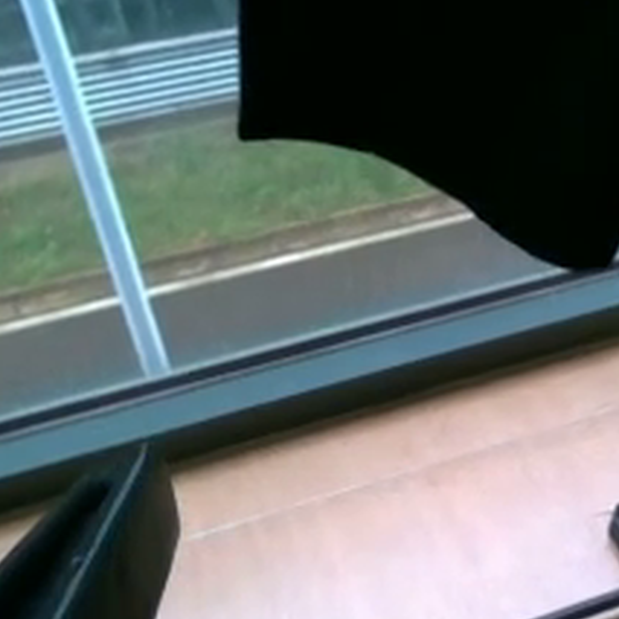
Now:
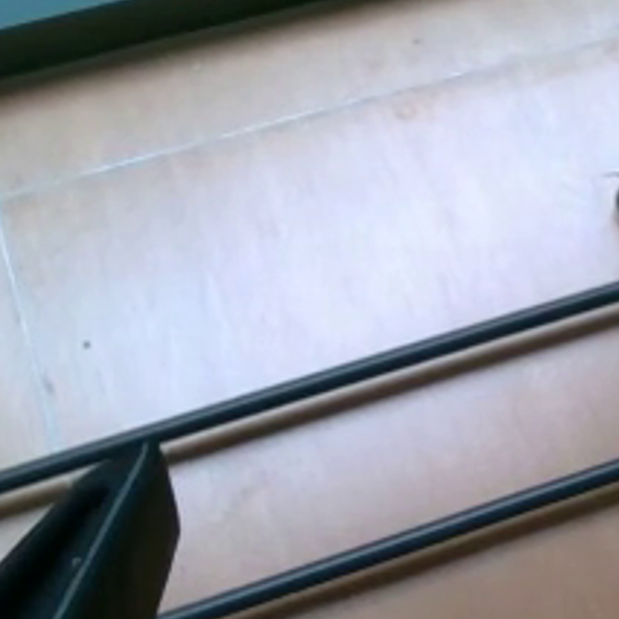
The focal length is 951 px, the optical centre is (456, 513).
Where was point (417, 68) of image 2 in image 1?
[443, 449]
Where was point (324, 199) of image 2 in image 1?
[373, 547]
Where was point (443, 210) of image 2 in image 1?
[468, 550]
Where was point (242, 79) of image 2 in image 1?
[309, 466]
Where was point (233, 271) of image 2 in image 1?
[301, 605]
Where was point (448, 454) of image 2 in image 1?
out of view
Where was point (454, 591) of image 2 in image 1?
out of view
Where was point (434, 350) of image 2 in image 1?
out of view
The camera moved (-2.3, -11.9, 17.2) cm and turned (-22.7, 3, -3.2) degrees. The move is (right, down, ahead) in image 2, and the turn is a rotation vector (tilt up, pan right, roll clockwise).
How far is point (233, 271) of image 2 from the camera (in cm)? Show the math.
Match in image 1: (301, 605)
Lens distortion: small
Without the rotation = (301, 605) rotated by (22.7, -3, 3.2) degrees = (247, 207)
Shift in y = 207 - 271 = -64 px
Pixels from centre = 207 - 513 = -306 px
Depth = (focal length × move down - pixels from centre × move ahead) / shift = (951 × (-11.9) - (-306) × 17.2) / (-64) = (-11316.9 - (-5263.2)) / (-64) = -6053.7 / (-64) = 94.6 cm
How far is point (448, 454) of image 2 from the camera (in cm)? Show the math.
Match in image 1: out of view, so can't triangulate
Estimated depth ≈ 89.2 cm
